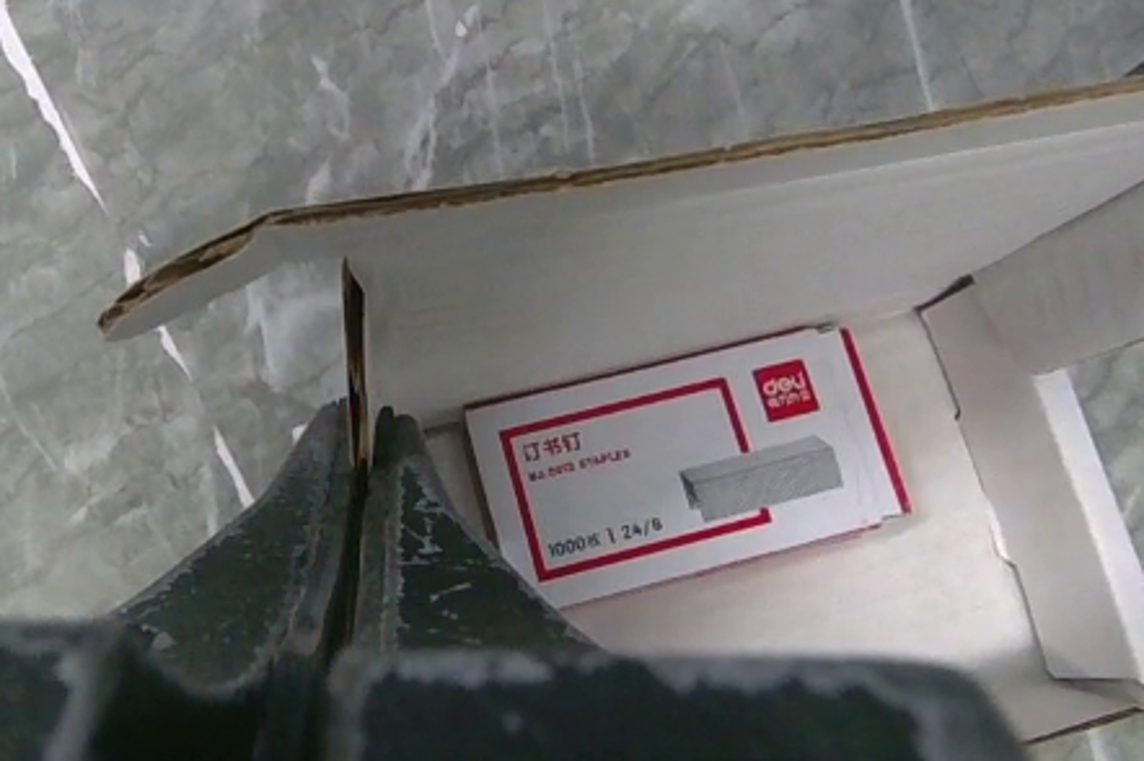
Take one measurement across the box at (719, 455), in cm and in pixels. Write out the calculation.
Actual size ≈ 7.5 cm
Endpoints: (487, 513), (879, 416)
Size in the image = √((879 − 487)² + (513 − 416)²) = 404 px
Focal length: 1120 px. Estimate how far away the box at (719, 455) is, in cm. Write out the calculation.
Depth = focal length × actual size ÷ size in the image = 1120 × 7.5 ÷ 404 = 20.8 cm
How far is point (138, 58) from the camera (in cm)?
23.5
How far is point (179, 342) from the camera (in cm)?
22.0
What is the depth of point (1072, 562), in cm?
20.0
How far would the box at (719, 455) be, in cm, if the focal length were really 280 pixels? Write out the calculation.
Depth = focal length × actual size ÷ size in the image = 280 × 7.5 ÷ 404 = 5.2 cm
